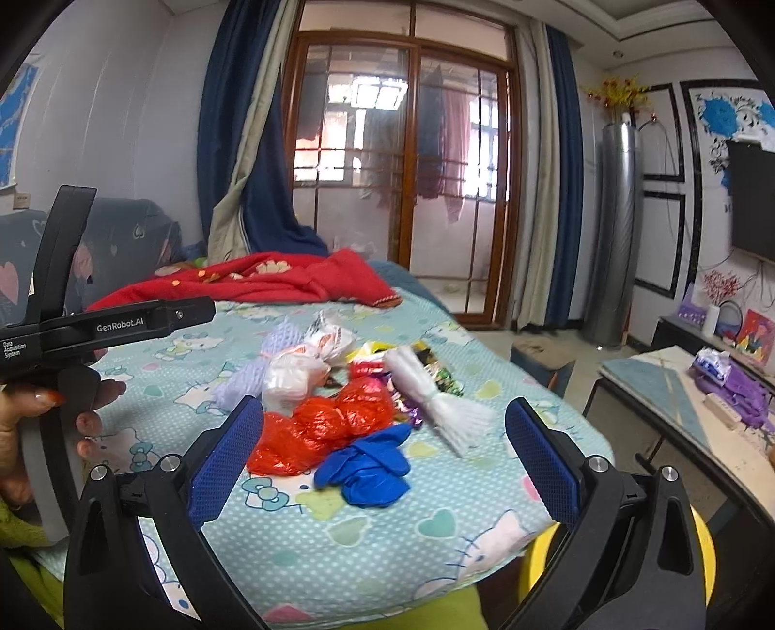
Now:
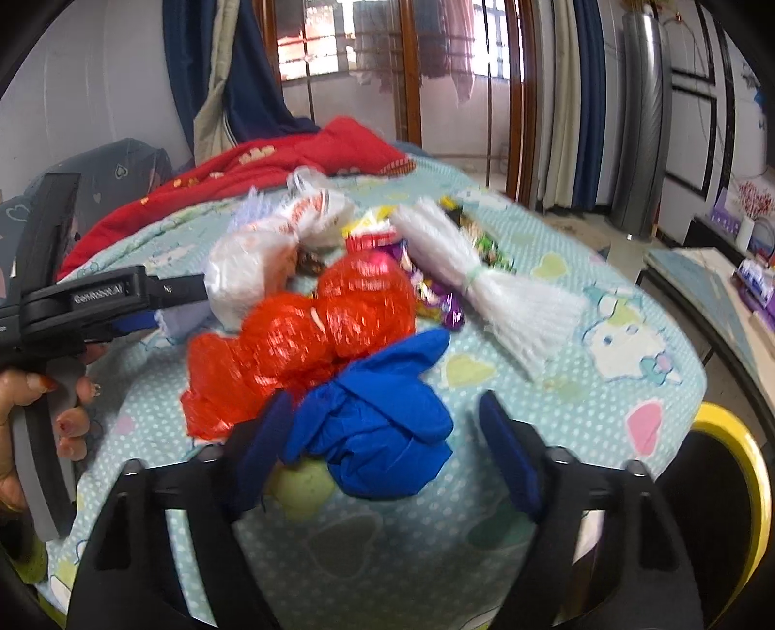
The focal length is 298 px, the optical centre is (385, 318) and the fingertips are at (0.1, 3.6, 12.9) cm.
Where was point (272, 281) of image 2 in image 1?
[311, 388]
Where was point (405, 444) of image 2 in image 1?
[386, 475]
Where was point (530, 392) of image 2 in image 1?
[458, 462]
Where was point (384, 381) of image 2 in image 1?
[377, 446]
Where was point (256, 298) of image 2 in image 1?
[301, 396]
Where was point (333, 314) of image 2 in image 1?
[350, 412]
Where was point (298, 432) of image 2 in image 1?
[328, 469]
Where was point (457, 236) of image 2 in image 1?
[422, 371]
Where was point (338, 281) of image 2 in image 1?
[353, 395]
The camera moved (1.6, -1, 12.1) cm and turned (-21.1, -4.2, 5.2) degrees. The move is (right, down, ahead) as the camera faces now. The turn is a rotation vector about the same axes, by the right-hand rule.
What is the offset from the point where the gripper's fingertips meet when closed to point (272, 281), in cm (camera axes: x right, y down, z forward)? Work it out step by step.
In image 1: (311, 388)
Lens distortion: small
Corrected for the turn = (311, 388) rotated by (21.1, 4.2, -5.2) degrees = (337, 282)
Parallax in x = 337 - 272 = 65 px
Pixels from centre = 337 - 385 = -48 px
Depth = (focal length × move right - pixels from centre × move ahead) / parallax = (298 × 1.6 - (-48) × 12.1) / 65 = (476.8 - (-580.8)) / 65 = 1057.6 / 65 = 16.3 cm
Right of the camera ≈ -6.5 cm
Down from the camera ≈ -2.1 cm
From the fingertips = (right, down, depth) - fingertips = (-6.5, -2.1, 16.3) - (0.1, 3.6, 12.9) = (-6.6, -5.7, 3.4) cm
Between the fingers? no
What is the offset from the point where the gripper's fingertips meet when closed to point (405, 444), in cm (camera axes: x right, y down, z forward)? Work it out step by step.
In image 1: (386, 475)
Lens distortion: too large to triangulate
Depth ≈ 10.1 cm
Right of the camera ≈ 0.7 cm
Down from the camera ≈ 4.6 cm
From the fingertips = (right, down, depth) - fingertips = (0.7, 4.6, 10.1) - (0.1, 3.6, 12.9) = (0.6, 1.0, -2.8) cm
Between the fingers? maybe
